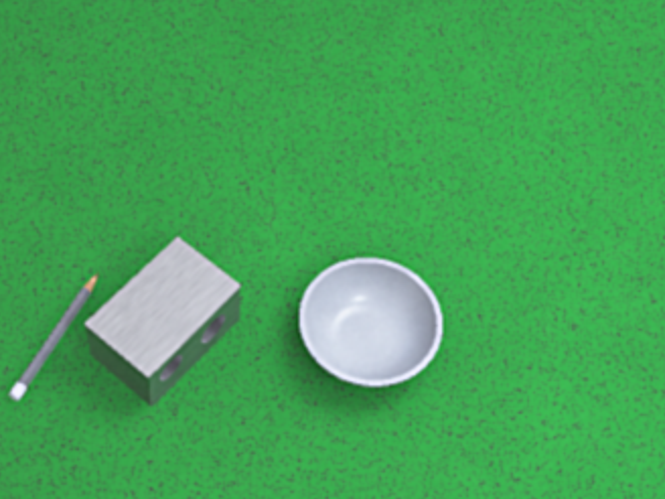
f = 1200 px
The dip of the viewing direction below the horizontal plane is 58°.
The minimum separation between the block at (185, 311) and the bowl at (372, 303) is 0.038 m.
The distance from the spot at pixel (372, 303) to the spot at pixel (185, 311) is 0.127 m.
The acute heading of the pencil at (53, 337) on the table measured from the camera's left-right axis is 65°.
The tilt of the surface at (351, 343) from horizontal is 0°.
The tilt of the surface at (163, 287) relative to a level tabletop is 0°.
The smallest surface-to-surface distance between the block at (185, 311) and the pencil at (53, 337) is 0.022 m.
